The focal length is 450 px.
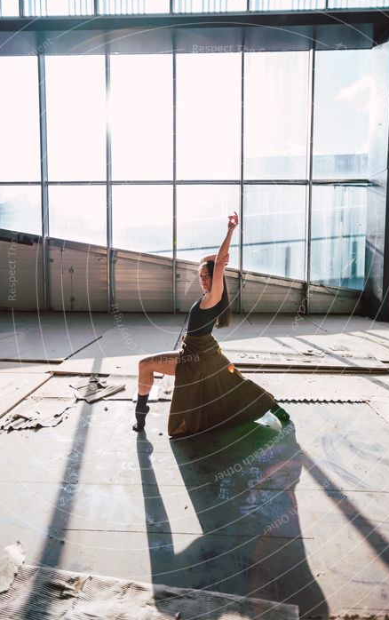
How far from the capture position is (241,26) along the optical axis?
789cm

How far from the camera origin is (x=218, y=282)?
3.10 m

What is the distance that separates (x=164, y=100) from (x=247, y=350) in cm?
618

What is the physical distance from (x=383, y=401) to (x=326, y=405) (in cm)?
55

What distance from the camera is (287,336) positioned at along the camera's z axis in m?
7.31

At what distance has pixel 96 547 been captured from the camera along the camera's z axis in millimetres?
2079

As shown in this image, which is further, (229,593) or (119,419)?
(119,419)

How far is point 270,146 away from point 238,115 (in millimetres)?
940

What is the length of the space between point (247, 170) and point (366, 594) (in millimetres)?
8904

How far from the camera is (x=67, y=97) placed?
31.4 feet

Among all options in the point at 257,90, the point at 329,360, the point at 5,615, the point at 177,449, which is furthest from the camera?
the point at 257,90

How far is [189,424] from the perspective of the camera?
130 inches

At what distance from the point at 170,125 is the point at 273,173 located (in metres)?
2.44

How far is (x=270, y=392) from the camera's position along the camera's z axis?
4.39 m

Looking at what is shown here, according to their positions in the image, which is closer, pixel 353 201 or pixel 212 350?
pixel 212 350

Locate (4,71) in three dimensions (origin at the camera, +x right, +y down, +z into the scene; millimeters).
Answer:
(-4180, -5260, 9633)

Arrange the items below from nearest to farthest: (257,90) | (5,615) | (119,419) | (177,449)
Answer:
(5,615)
(177,449)
(119,419)
(257,90)

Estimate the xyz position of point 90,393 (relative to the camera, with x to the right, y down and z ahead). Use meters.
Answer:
(-1.00, 0.80, 4.32)

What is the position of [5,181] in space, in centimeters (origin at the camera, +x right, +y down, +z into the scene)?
(-429, -292, 1003)

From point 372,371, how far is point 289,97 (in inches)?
269

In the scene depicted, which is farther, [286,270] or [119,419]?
[286,270]

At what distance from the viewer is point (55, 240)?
402 inches

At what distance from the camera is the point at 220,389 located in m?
3.33
